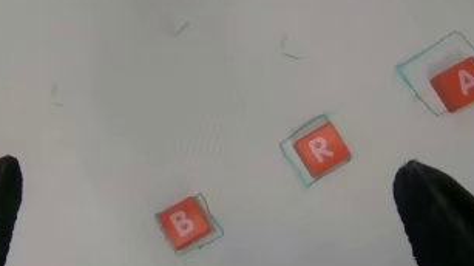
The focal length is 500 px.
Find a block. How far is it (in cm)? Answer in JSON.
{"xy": [460, 85], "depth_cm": 36.1}
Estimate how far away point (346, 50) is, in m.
0.385
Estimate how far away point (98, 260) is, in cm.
38.2
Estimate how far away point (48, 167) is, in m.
0.393
